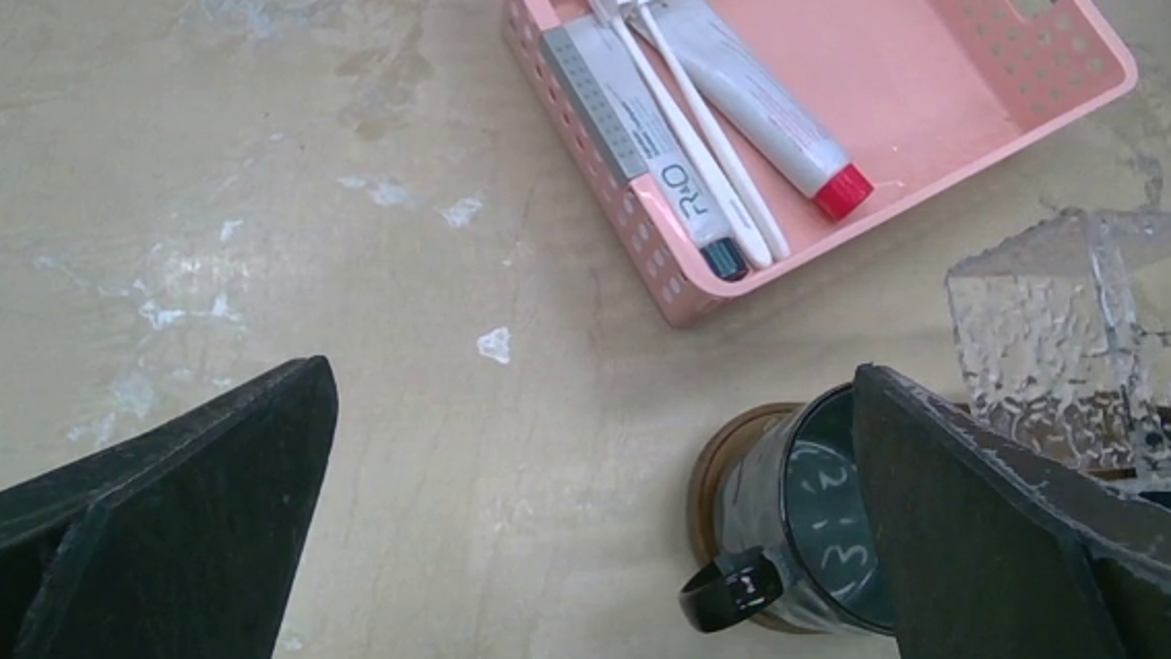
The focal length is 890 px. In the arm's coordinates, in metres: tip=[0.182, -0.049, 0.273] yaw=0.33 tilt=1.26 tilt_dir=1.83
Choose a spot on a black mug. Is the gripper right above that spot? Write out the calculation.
Black mug: pixel (812, 527)
Where the gripper would land: (472, 529)
Offset right in the image: about 0.109 m
Offset up in the image: about -0.007 m
Image right, in the arm's axes = (cos(yaw), sin(yaw)) = (cos(0.33), sin(0.33)) = (0.946, 0.324)
Image up, in the arm's axes = (-sin(yaw), cos(yaw)) = (-0.324, 0.946)
Move = offset right * image right + offset up * image up = 0.109 * (0.946, 0.324) + (-0.007) * (-0.324, 0.946) = (0.105, 0.029) m
Target = tip + move = (0.182, -0.049) + (0.105, 0.029) = (0.287, -0.020) m
Length of the move = sqrt(0.105^2 + 0.029^2) = 0.109 m
Lined up (within 0.02 m)? 0.109 >= 0.02, so no
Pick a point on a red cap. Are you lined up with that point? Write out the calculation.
Red cap: pixel (843, 191)
Where the gripper would land: (472, 529)
Offset right in the image: about 0.179 m
Offset up in the image: about 0.172 m
Image right, in the arm's axes = (cos(yaw), sin(yaw)) = (cos(0.33), sin(0.33)) = (0.946, 0.324)
Image up, in the arm's axes = (-sin(yaw), cos(yaw)) = (-0.324, 0.946)
Move = offset right * image right + offset up * image up = 0.179 * (0.946, 0.324) + 0.172 * (-0.324, 0.946) = (0.114, 0.221) m
Target = tip + move = (0.182, -0.049) + (0.114, 0.221) = (0.296, 0.172) m
Length of the move = sqrt(0.114^2 + 0.221^2) = 0.249 m
Lined up (within 0.02 m)? 0.249 >= 0.02, so no
